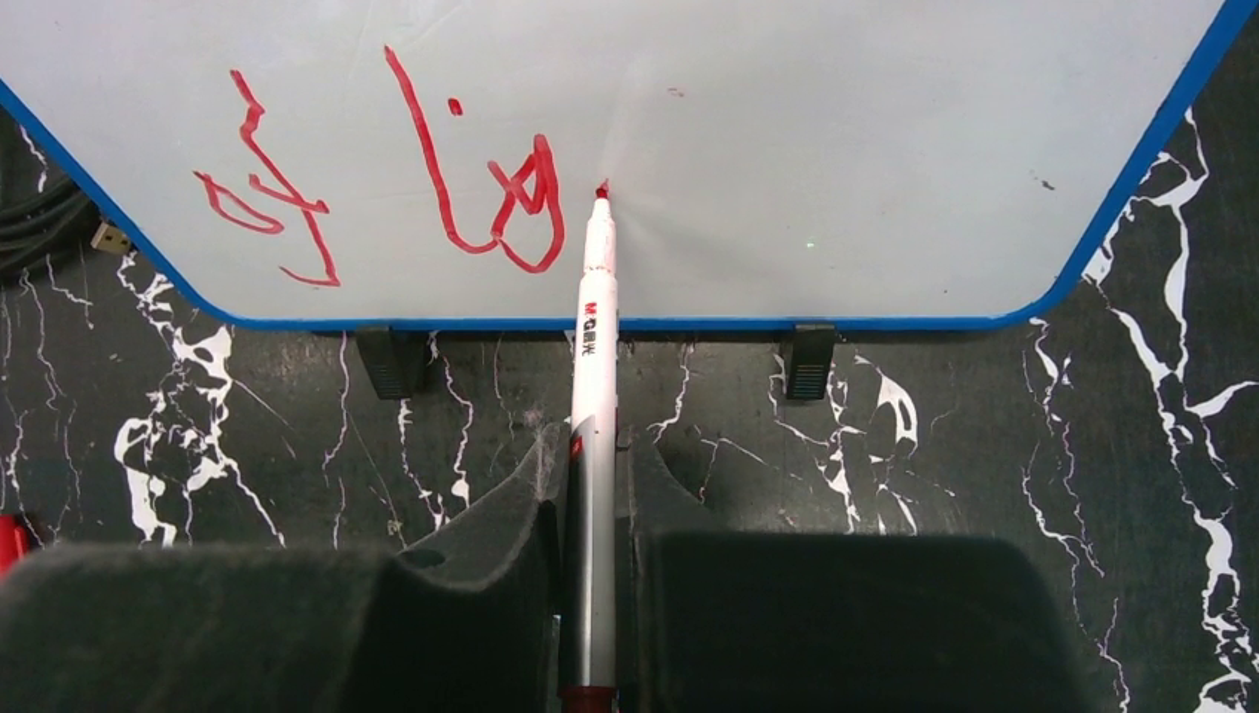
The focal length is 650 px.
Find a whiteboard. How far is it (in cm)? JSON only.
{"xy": [867, 156], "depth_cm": 16.5}
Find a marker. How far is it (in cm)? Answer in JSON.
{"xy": [591, 349], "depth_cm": 14.7}
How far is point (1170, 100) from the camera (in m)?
0.146
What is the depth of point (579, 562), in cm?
10.0
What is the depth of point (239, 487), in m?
0.266
